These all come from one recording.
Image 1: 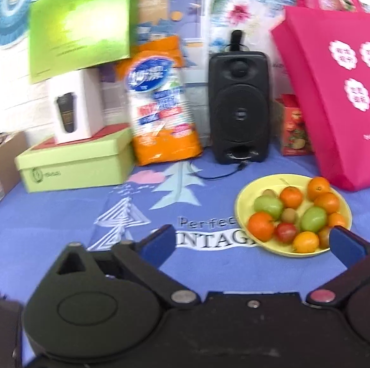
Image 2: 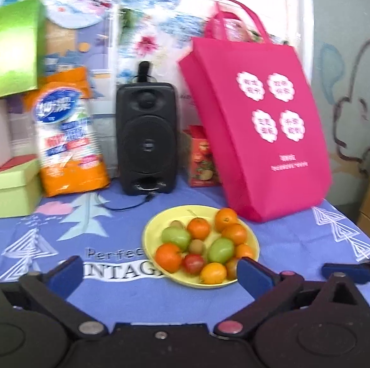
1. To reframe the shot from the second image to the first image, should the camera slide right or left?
left
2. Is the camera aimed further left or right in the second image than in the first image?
right
